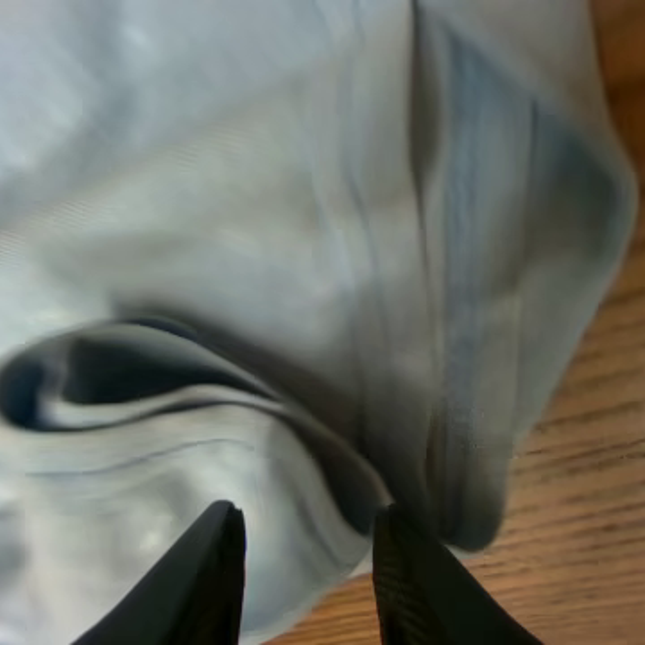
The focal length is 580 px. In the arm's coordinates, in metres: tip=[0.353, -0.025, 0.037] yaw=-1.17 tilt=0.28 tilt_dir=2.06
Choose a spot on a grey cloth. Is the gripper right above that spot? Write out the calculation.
Grey cloth: at (269, 292)
Where the gripper would land: (357, 401)
Error right in the image: about -0.019 m
Error up in the image: about 0.023 m
Image right, in the arm's axes = (cos(yaw), sin(yaw)) = (cos(-1.17), sin(-1.17)) = (0.390, -0.921)
Image up, in the arm's axes = (-sin(yaw), cos(yaw)) = (0.921, 0.390)
Move = error right * image right + error up * image up = -0.019 * (0.390, -0.921) + 0.023 * (0.921, 0.390) = (0.014, 0.026) m
Target = tip + move = (0.353, -0.025) + (0.014, 0.026) = (0.367, 0.001) m
Distance to move = sqrt(0.014^2 + 0.026^2) = 0.030 m
Lined up (within 0.02 m)? 0.030 >= 0.02, so no
